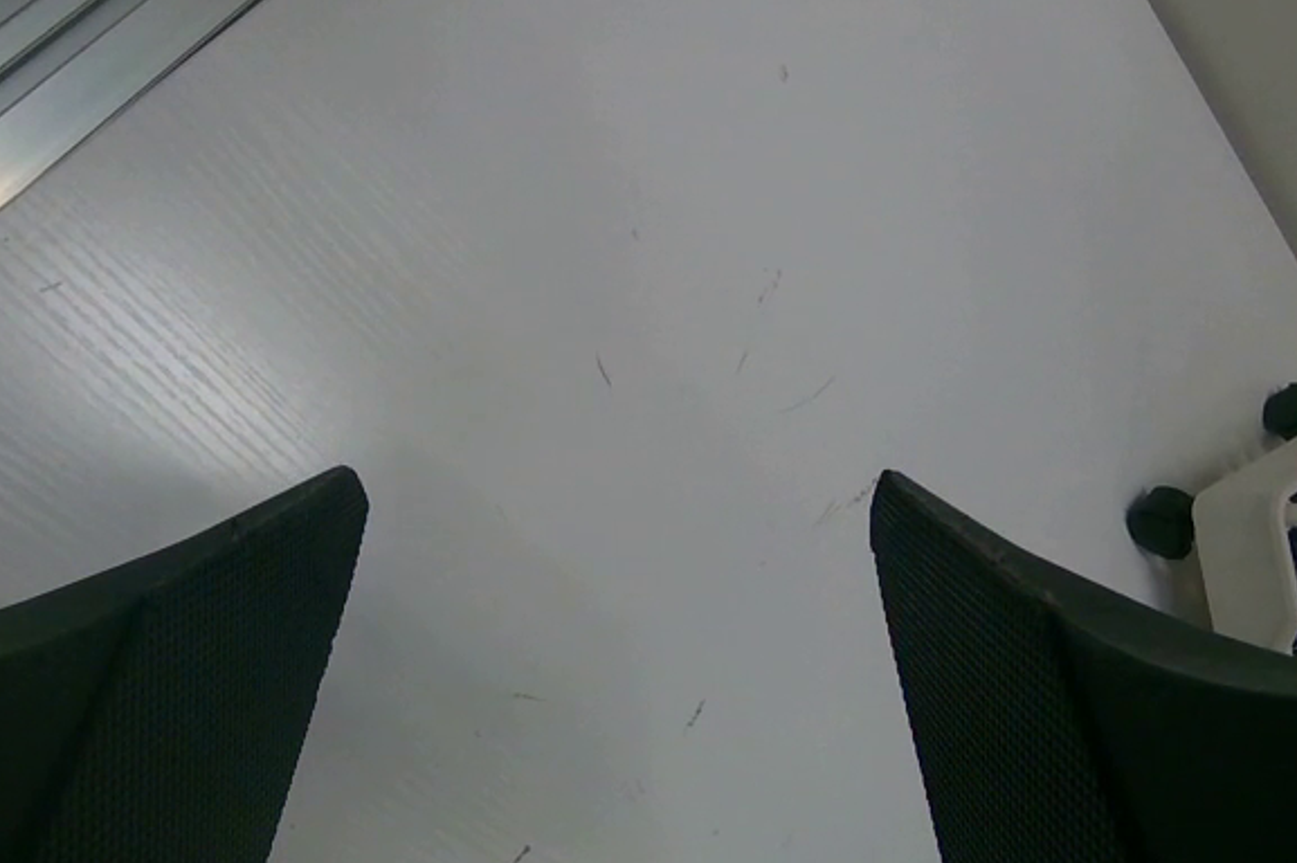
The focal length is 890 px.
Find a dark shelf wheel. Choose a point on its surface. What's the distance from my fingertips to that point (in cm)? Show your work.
Where the fingertips would meet: pixel (611, 485), depth ≈ 14.9 cm
Dark shelf wheel: pixel (1158, 518), depth ≈ 50.3 cm
Forward = object depth - fingertip depth = 50.3 - 14.9 = 35.4 cm
Right of the fingertips ≈ 29.9 cm
Down from the fingertips ≈ 5.9 cm
Distance = √(forward² + right² + down²) = √(35.4² + 29.9² + 5.9²) = 46.7 cm
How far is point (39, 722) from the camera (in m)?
0.07
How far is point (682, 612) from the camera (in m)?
0.36
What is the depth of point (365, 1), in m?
0.32
